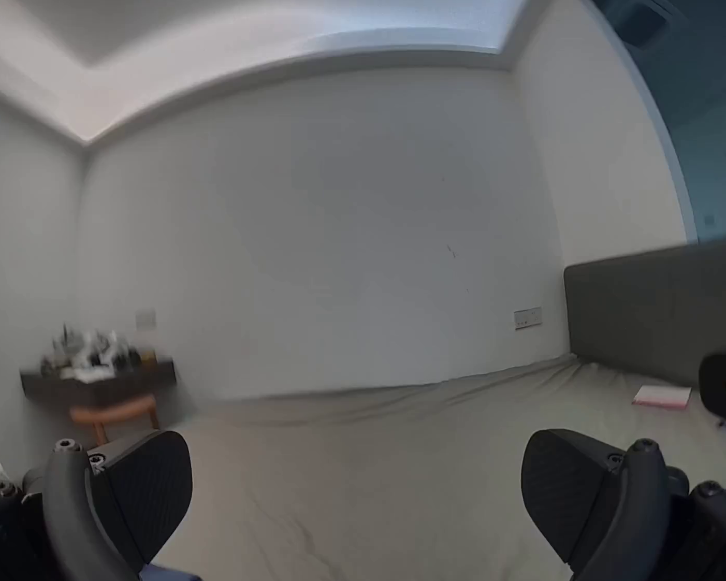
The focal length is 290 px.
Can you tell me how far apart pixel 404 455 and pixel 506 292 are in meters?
1.027

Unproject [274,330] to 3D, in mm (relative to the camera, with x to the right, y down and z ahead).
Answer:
(-453, 205, 1449)

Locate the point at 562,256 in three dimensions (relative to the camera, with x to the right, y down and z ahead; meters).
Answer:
(1.134, -0.195, 1.421)

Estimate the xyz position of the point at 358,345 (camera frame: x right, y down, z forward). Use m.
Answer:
(-0.024, 0.273, 1.438)

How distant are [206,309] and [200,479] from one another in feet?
3.270

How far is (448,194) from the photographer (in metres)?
1.454

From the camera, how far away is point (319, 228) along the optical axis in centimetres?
146.1

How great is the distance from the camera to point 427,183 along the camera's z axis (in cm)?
145.8

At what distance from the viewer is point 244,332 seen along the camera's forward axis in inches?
57.17

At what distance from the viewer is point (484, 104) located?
1.464 meters

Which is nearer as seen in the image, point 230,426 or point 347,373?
point 230,426

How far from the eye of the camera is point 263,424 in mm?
1084

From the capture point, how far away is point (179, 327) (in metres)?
1.462

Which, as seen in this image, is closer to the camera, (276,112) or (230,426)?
(230,426)

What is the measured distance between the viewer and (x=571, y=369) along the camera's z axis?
3.780ft

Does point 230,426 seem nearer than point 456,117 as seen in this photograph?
Yes

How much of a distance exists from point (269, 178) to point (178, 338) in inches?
41.08

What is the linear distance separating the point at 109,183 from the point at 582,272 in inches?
118.65

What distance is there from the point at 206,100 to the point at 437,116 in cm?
145.5

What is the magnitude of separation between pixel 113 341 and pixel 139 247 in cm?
63.6

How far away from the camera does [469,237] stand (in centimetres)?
144.4
